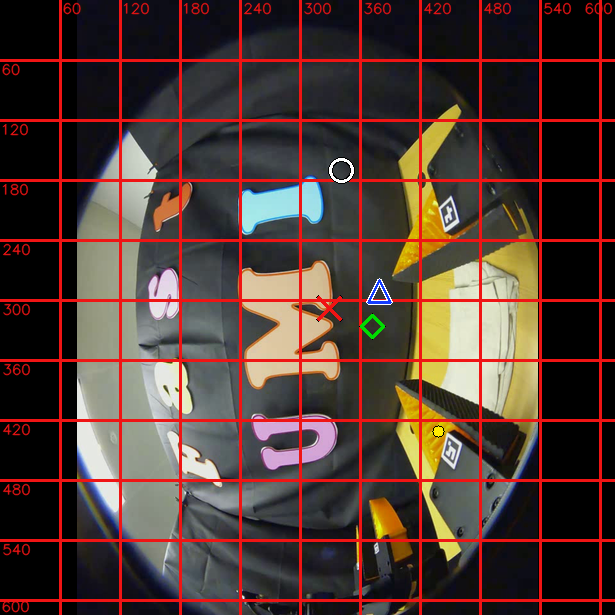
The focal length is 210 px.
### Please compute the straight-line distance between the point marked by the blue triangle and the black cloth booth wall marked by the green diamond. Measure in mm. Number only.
109

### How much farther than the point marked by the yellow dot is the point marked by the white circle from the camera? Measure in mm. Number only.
457

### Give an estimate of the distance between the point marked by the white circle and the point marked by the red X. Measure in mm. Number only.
437

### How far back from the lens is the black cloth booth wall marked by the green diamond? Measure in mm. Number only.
587

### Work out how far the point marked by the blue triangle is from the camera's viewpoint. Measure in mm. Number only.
579

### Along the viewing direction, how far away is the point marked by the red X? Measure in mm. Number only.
568

